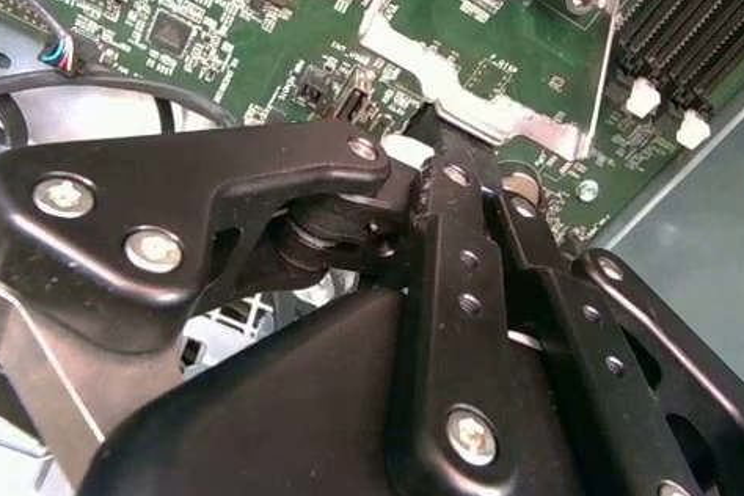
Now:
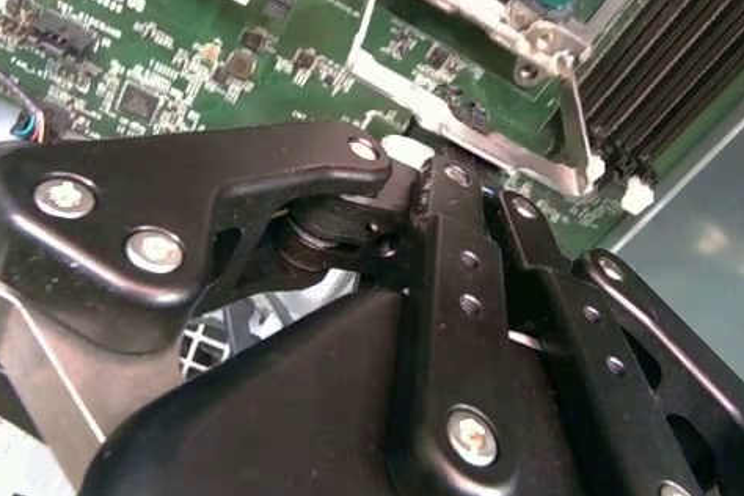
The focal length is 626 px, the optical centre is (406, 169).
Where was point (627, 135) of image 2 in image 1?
[682, 66]
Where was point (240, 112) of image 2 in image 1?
[276, 42]
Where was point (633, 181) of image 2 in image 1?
[688, 114]
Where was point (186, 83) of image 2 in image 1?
[220, 12]
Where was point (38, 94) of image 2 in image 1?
[65, 24]
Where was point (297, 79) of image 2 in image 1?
[338, 5]
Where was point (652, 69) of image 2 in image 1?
out of view
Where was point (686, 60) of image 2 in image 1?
out of view
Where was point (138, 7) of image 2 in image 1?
out of view
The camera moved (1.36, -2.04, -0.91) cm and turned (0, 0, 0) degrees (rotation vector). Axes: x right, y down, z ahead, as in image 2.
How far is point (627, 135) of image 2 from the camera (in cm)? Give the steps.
In image 1: (682, 66)
Lens distortion: small
Corrected for the turn = (682, 66) rotated by (0, 0, 0) degrees = (682, 66)
Shift in y = 66 - 135 = -69 px
Pixels from centre = 66 - 169 = -103 px
Depth = (focal length * move down - pixels from centre * move ahead) / shift = (626 * (-2.04) - (-103) * (-0.91)) / (-69) = (-1277.04 - 93.73) / (-69) = -1370.77 / (-69) = 19.9 cm
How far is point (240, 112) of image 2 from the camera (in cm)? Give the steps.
In image 1: (276, 42)
Lens distortion: small
Corrected for the turn = (276, 42) rotated by (0, 0, 0) degrees = (276, 42)
Shift in y = 42 - 112 = -70 px
Pixels from centre = 42 - 169 = -127 px
Depth = (focal length * move down - pixels from centre * move ahead) / shift = (626 * (-2.04) - (-127) * (-0.91)) / (-70) = (-1277.04 - 115.57) / (-70) = -1392.61 / (-70) = 19.9 cm
